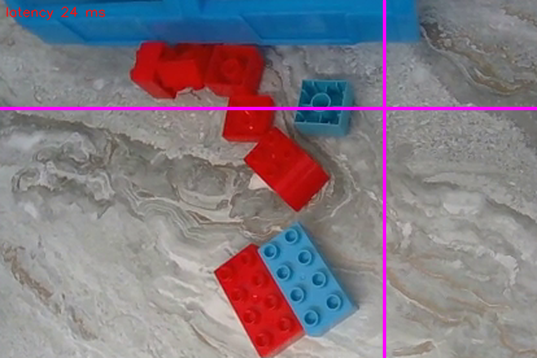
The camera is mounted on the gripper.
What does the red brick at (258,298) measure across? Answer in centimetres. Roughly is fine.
3 cm
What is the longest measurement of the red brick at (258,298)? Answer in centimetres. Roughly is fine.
7 cm
